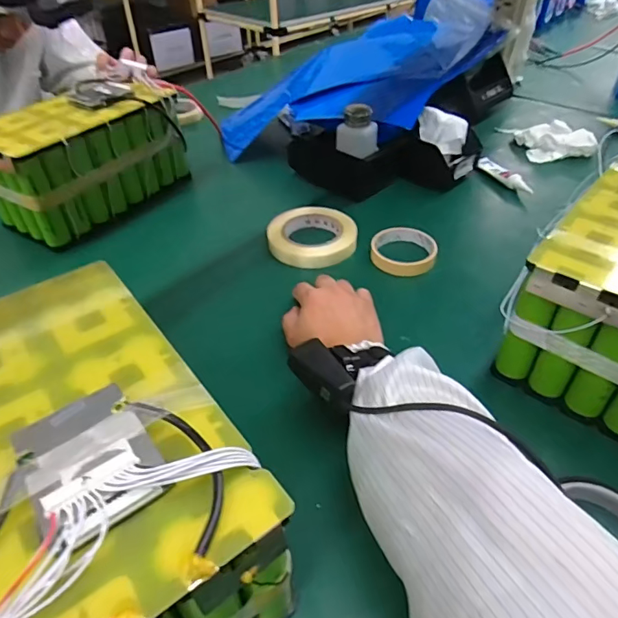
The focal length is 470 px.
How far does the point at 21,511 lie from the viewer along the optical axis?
0.23 metres

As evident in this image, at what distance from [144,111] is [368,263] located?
1.307 feet

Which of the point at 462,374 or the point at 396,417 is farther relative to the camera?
the point at 462,374

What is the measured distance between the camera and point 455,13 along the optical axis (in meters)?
0.93

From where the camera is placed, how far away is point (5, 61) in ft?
2.95

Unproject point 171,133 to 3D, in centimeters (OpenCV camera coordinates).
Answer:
(-21.6, -27.6, 73.4)

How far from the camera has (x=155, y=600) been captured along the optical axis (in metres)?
0.20

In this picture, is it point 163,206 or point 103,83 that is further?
point 163,206

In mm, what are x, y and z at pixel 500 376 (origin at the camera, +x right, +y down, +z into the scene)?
(195, 69, 475)

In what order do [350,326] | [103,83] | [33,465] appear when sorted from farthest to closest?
[103,83], [350,326], [33,465]

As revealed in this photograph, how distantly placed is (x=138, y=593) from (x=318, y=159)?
0.65 m

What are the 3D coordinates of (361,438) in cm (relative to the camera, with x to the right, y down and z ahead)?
(3.8, 9.4, 33.9)

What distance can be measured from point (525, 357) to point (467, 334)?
0.259 feet

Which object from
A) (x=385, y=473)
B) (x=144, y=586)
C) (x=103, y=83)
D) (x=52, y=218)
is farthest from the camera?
(x=103, y=83)

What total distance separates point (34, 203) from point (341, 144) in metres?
0.43

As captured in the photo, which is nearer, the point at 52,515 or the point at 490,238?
the point at 52,515

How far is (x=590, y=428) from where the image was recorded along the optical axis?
0.43m

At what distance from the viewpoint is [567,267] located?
1.234ft

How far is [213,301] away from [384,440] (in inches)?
13.73

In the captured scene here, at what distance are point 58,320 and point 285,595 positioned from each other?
255 millimetres

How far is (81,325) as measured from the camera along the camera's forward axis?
338 millimetres

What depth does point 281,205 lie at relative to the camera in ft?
2.82

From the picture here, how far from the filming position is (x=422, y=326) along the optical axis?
538 mm
